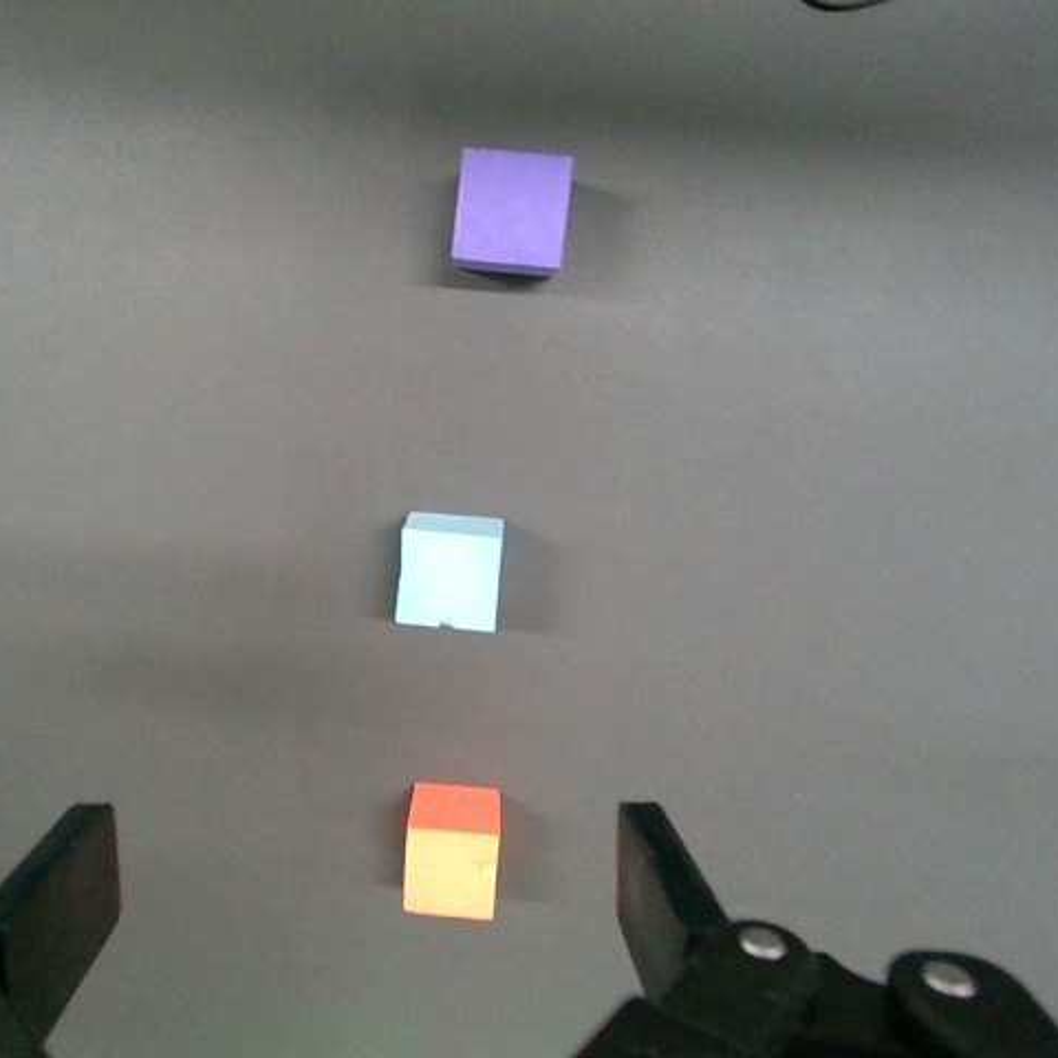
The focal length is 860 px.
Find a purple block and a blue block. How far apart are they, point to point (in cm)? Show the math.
Purple block: pixel (512, 210), depth ≈ 47.5 cm
Blue block: pixel (450, 571), depth ≈ 50.8 cm
Difference in the image plane ≈ 20.6 cm
Depth difference = 50.8 - 47.5 = 3.3 cm
Total distance = sqrt(difference in the image plane^2 + depth difference^2) = sqrt(20.6^2 + 3.3^2) = 20.9 cm
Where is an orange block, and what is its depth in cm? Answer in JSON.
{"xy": [452, 849], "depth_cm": 55.6}
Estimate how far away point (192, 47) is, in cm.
52.6
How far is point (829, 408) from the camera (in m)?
0.533
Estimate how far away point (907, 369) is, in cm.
52.3
